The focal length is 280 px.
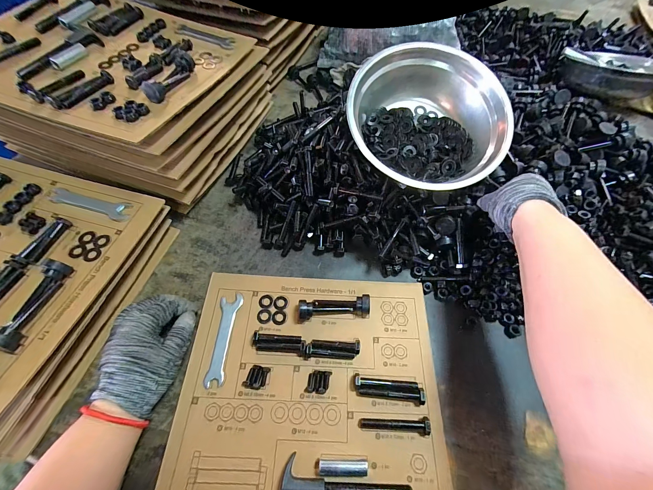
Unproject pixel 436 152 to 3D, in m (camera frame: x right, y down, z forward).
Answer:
(0.157, -0.131, 0.397)

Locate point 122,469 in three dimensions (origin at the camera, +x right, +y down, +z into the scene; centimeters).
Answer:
(-19.6, 21.6, 26.8)

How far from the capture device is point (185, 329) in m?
0.329

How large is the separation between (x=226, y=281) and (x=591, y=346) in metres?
0.386

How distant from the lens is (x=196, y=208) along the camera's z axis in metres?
0.465

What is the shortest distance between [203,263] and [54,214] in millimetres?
197

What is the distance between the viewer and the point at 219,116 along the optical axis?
0.457 m

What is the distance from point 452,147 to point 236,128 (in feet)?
1.193

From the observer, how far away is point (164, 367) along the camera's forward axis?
0.975 feet

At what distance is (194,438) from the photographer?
0.302 metres

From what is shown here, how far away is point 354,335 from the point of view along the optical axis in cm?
36.7

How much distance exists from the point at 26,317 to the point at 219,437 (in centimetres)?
23.8

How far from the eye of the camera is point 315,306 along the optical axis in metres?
0.382

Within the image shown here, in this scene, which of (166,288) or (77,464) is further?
(166,288)

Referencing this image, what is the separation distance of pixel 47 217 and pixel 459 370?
0.572 metres

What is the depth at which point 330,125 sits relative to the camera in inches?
16.74

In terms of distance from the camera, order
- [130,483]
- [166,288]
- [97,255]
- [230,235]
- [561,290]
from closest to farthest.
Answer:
[561,290]
[130,483]
[97,255]
[166,288]
[230,235]

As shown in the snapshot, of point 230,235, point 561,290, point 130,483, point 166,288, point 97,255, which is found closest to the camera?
point 561,290

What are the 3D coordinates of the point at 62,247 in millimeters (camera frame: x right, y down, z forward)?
(-328, 3, 347)

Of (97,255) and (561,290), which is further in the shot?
(97,255)

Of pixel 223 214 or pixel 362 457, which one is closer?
pixel 362 457

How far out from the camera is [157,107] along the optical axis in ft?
1.223

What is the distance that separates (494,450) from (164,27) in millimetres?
789
